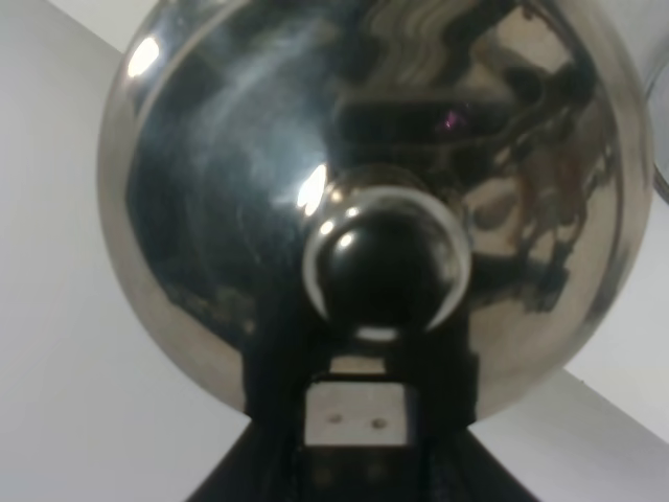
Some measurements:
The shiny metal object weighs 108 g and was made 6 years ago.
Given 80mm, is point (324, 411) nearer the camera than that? No
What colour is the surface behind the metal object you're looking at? White or light grey
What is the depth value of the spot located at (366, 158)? 91mm
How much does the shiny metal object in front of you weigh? 108 g
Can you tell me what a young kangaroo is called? A young kangaroo is called a joey.
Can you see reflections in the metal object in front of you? Yes, its shiny surface shows reflections.
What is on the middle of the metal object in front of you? A round knob
